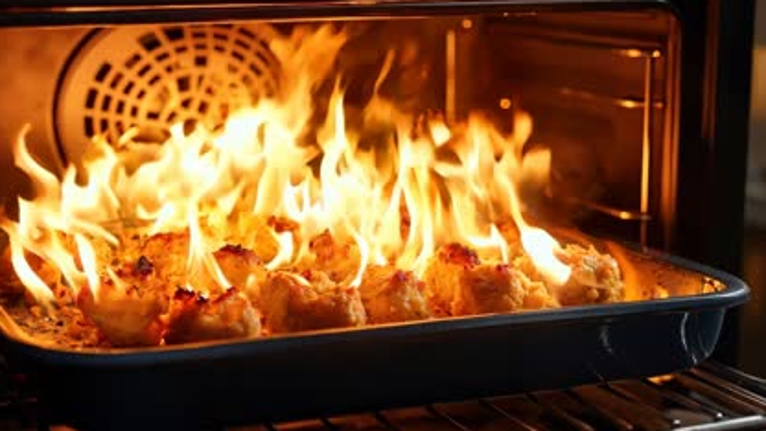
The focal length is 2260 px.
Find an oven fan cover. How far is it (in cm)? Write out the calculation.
Pixel: (161, 80)
Edges: (54, 107), (273, 54)
Size in pixels = sqrt((273 - 54)^2 + (107 - 54)^2) = 225 px
True size ≈ 14.9 cm
Depth = focal length * true size / size in pixels = 2260 * 14.9 / 225 = 149.7 cm
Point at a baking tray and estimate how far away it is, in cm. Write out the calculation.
Pixel: (356, 354)
Edges: (13, 365), (715, 337)
Size in pixels = sqrt((715 - 13)^2 + (365 - 337)^2) = 703 px
True size ≈ 36.8 cm
Depth = focal length * true size / size in pixels = 2260 * 36.8 / 703 = 118.3 cm
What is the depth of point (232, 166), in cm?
149.4
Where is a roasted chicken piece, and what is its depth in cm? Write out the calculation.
Pixel: (479, 284)
Edges: (426, 273), (555, 302)
Size in pixels = sqrt((555 - 426)^2 + (302 - 273)^2) = 132 px
True size ≈ 7.6 cm
Depth = focal length * true size / size in pixels = 2260 * 7.6 / 132 = 130.1 cm
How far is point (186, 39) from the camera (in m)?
1.494
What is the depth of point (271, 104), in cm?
150.7
